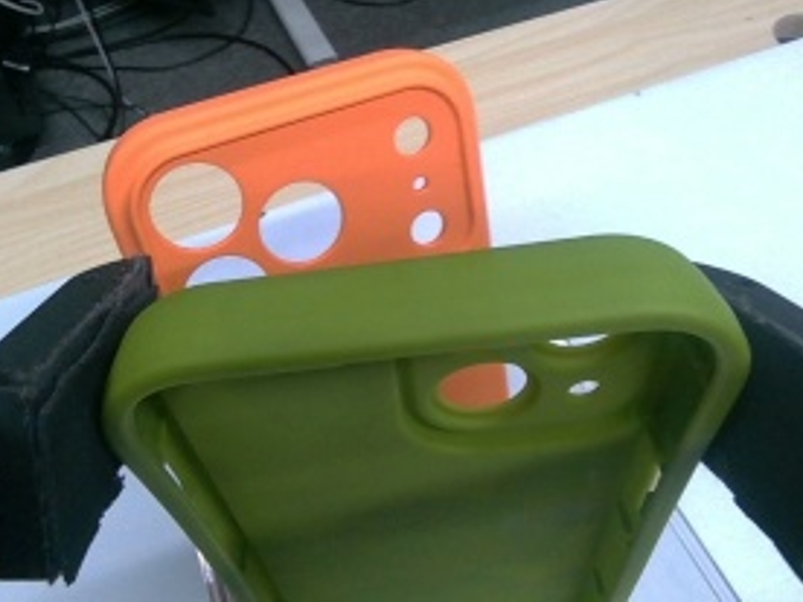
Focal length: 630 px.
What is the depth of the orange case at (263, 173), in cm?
11.6
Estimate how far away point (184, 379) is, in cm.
6.9
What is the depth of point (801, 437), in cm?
6.9
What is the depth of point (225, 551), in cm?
9.5
